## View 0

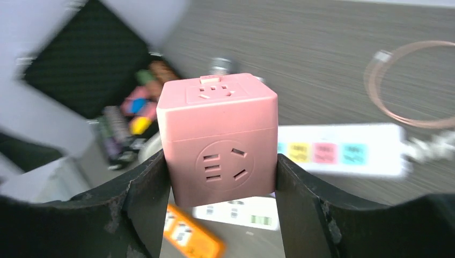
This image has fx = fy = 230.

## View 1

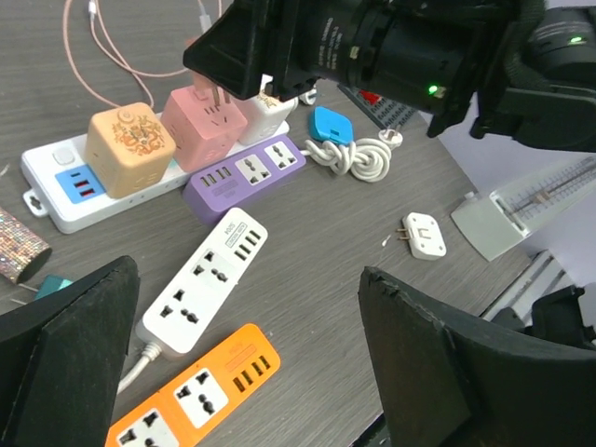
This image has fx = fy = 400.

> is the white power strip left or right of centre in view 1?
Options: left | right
left
